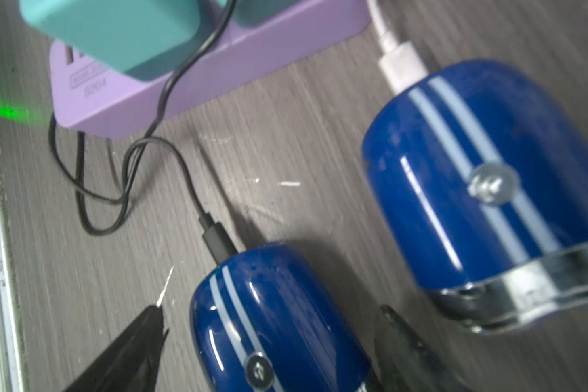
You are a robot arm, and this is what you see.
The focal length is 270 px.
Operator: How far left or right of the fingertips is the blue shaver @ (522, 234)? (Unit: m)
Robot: 0.059 meters right, more or less.
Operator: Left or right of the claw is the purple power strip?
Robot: Left, no doubt.
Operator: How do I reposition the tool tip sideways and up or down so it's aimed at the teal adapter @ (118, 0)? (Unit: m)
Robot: The move is 0.046 meters left and 0.092 meters up.
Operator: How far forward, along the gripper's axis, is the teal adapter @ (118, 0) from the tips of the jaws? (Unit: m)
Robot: Roughly 0.027 meters.
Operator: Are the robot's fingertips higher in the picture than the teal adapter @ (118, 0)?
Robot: No.
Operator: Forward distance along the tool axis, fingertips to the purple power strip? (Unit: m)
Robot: That'd be 0.060 meters.
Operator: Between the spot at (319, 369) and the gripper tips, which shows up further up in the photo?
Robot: The gripper tips are further up in the photo.
